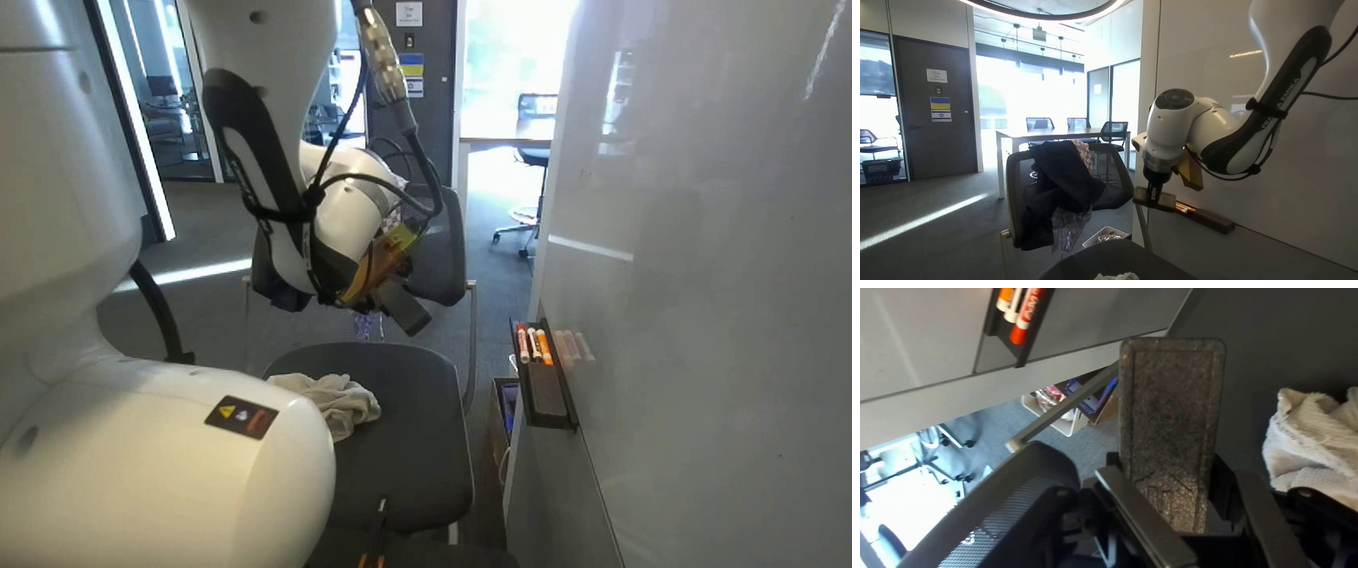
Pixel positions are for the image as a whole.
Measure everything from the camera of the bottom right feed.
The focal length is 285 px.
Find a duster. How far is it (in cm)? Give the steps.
Pixel: (1169, 408)
Endpoints: (1120, 431), (1216, 436)
Apparent size = √((1216 - 1120)² + (436 - 431)²) = 96 px
Real size ≈ 4.9 cm
Depth = focal length × real size / apparent size = 285 × 4.9 / 96 = 14.5 cm
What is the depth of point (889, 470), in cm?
259.9
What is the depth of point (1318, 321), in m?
0.31
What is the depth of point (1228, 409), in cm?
40.2
